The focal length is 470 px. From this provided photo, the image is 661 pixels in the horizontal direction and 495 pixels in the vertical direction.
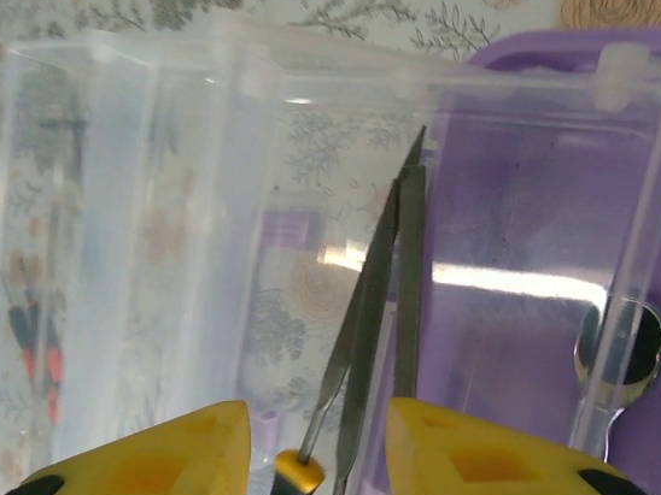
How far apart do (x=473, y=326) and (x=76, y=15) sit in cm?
39.8

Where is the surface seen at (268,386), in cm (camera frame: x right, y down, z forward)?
(-3.6, 7.9, 27.0)

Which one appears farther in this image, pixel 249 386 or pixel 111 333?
pixel 249 386

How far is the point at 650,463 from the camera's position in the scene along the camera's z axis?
16.9 cm

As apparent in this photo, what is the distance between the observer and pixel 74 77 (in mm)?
383

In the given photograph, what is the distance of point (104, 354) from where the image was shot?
0.160m

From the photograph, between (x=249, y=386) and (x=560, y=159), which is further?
(x=249, y=386)

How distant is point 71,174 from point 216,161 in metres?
0.340

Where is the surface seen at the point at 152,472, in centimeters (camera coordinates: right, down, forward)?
(-2.7, 3.4, 7.0)

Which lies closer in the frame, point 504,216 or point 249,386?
point 504,216

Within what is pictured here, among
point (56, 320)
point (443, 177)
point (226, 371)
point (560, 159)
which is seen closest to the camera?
point (443, 177)

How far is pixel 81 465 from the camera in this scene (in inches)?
2.55

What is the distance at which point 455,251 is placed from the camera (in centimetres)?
21.0

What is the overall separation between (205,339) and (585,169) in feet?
0.499

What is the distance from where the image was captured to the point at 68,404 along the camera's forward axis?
0.156 meters

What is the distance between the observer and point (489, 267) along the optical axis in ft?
0.664

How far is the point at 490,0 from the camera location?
0.201m

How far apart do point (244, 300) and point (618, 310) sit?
0.619 feet

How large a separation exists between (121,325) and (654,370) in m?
0.179

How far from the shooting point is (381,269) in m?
0.143

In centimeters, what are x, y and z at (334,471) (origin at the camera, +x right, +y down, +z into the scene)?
(0.1, 7.4, 15.5)

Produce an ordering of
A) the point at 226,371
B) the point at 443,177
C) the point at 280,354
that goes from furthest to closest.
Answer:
the point at 226,371 > the point at 280,354 > the point at 443,177

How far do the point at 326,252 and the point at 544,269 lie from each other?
0.343 ft
